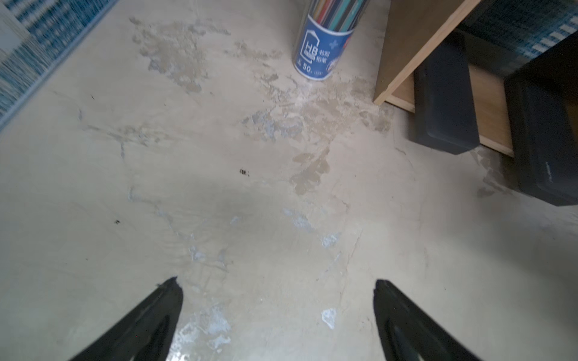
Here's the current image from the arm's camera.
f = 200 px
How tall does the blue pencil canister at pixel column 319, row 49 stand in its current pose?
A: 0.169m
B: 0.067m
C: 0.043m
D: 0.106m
B: 0.067m

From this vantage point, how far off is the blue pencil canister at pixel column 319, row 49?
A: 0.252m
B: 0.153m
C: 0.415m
A: 0.252m

